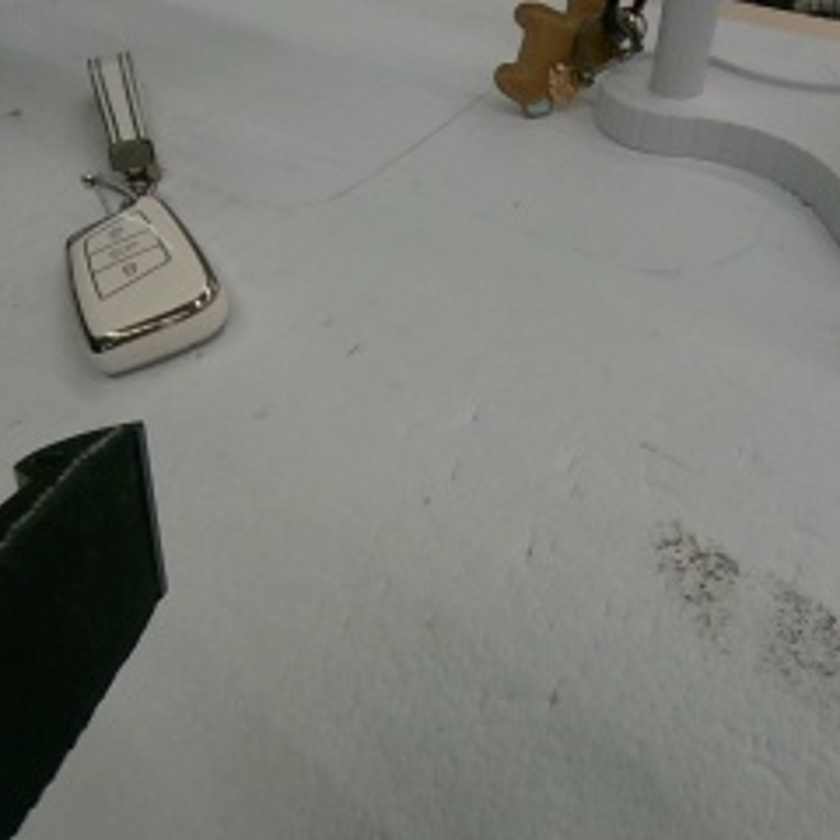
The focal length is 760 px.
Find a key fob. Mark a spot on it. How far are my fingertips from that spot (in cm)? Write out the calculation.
Where the fingertips would meet: at (496, 463), depth ≈ 11.2 cm
Key fob: at (145, 288), depth ≈ 21.3 cm
Forward = object depth − fingertip depth = 21.3 − 11.2 = 10.1 cm
Right of the fingertips ≈ -9.1 cm
Down from the fingertips ≈ -4.3 cm
Total distance = √(forward² + right² + down²) = √(10.1² + (-9.1)² + (-4.3)²) = 14.3 cm
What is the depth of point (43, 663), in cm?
7.2
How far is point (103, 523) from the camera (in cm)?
8.4
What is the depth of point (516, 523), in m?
0.18
